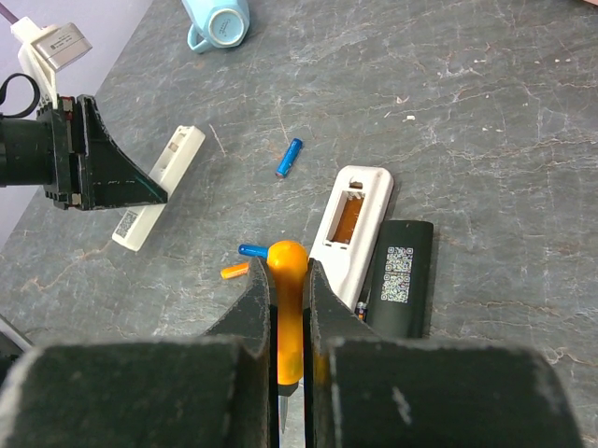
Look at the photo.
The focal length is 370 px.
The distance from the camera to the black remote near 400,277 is 26 cm.
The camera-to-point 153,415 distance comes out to 3 cm.
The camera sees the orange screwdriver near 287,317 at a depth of 14 cm.
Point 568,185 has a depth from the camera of 25 cm.
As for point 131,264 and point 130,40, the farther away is point 130,40.
